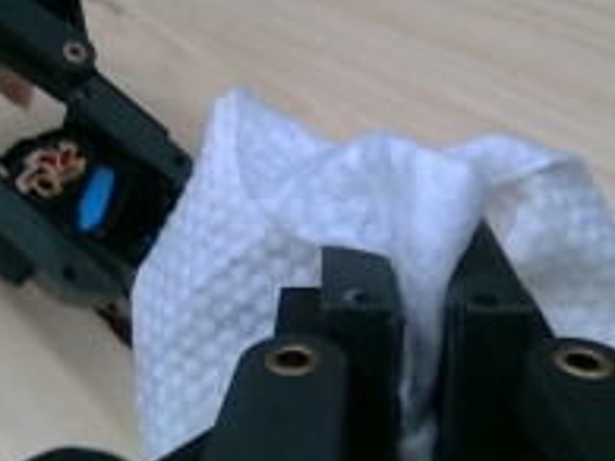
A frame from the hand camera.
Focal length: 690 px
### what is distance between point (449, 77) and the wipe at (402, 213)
Approx. 18.3 centimeters

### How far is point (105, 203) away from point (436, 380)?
Approx. 10.5 centimeters

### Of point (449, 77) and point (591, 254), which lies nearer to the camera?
Point (591, 254)

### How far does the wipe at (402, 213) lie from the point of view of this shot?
Approx. 9.1 centimeters

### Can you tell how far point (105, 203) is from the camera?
Approx. 16.5 centimeters

